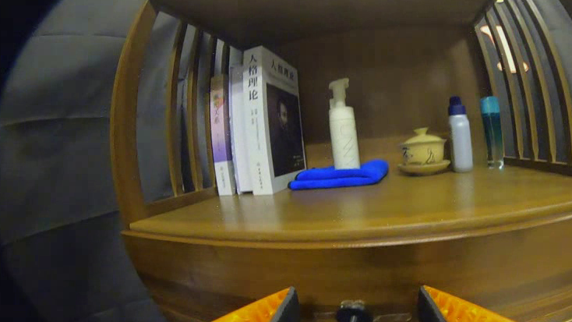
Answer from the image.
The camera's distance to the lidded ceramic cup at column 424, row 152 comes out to 33.5 centimeters.
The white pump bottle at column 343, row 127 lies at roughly 39.8 centimeters from the camera.
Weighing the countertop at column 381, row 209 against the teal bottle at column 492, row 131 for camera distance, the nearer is the countertop.
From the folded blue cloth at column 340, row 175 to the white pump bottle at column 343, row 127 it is 9.9 centimeters.
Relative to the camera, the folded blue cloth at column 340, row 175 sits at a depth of 35.1 centimeters.
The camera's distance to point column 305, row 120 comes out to 52.6 centimeters.
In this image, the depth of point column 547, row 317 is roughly 8.0 centimeters.
